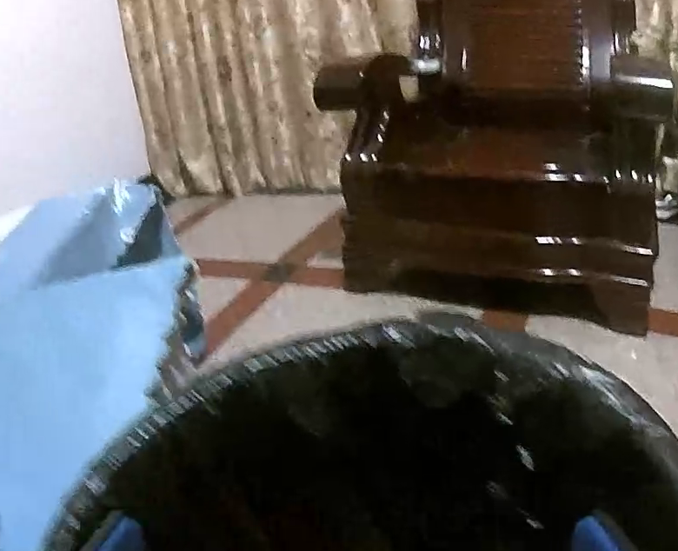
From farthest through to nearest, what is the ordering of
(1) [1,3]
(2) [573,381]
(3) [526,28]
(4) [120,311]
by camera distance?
(1) [1,3] > (3) [526,28] > (4) [120,311] > (2) [573,381]

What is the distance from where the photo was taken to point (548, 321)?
1.194 meters

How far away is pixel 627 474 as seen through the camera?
0.746ft

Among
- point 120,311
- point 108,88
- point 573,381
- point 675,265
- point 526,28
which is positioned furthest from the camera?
point 108,88

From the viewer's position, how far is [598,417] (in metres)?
0.251

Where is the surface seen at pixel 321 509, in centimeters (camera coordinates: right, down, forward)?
(-1.4, 16.8, 35.8)

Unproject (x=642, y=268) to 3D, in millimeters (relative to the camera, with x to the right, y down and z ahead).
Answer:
(657, -40, 1030)

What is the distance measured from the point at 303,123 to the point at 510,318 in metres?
1.380

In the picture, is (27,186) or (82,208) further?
(27,186)

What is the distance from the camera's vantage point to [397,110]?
4.469ft

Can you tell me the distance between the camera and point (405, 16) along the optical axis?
5.946 ft

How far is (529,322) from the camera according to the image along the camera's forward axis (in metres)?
1.201

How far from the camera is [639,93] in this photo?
88.9 cm

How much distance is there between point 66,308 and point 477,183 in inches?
35.84

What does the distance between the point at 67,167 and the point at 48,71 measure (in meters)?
0.468

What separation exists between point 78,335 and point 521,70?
1488 millimetres

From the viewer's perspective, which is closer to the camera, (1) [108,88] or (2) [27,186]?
(2) [27,186]

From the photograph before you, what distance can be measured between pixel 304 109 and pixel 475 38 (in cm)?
86.2

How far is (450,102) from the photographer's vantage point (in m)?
1.634

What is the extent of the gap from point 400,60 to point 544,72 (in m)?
0.444

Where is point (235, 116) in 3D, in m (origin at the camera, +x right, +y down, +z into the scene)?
(-0.467, -0.737, 2.344)

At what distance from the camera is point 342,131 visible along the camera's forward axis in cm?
219.6
